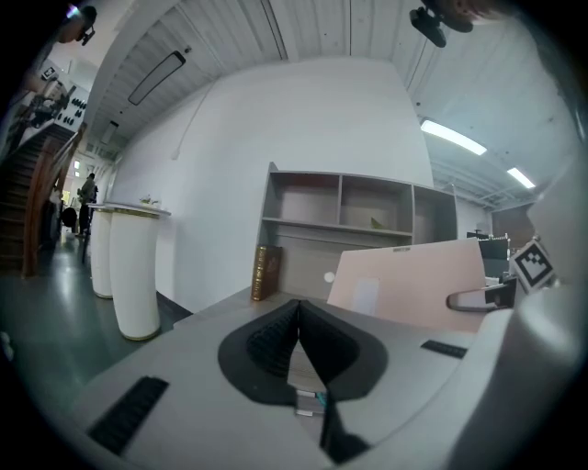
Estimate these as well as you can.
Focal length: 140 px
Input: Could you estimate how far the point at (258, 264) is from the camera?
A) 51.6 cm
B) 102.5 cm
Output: A)
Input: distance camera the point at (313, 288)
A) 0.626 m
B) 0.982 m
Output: A)
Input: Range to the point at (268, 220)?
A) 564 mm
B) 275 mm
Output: A)
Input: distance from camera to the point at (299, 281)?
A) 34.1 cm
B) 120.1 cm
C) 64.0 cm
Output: C)
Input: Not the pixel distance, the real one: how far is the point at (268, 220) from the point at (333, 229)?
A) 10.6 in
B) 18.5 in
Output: A)
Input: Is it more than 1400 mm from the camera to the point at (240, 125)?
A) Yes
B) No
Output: B)
